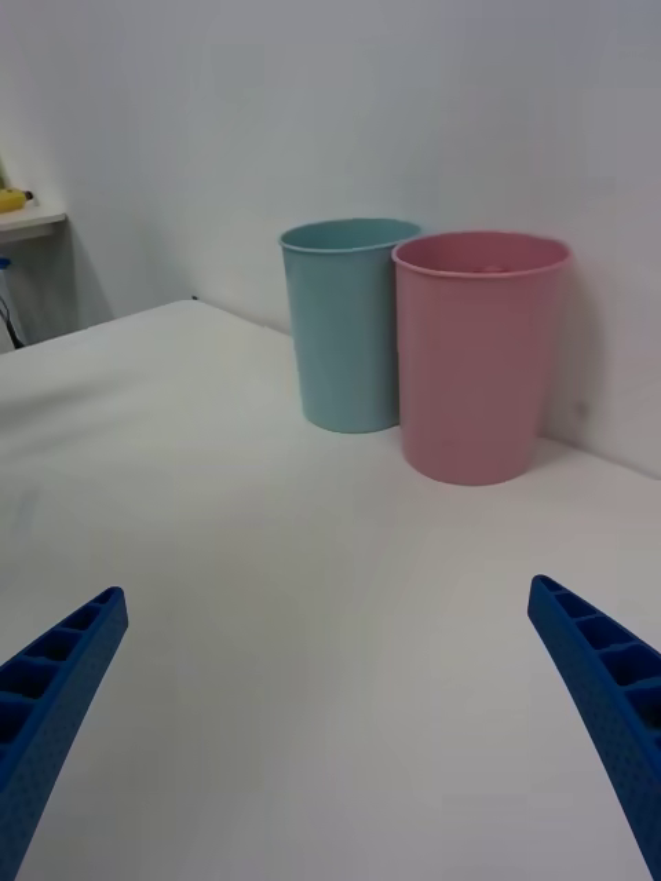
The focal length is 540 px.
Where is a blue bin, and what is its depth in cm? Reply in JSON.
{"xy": [340, 292], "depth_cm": 56.7}
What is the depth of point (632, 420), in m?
0.548
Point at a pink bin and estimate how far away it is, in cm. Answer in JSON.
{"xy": [475, 344], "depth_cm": 47.9}
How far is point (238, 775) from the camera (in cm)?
33.5
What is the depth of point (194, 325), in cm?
103.9
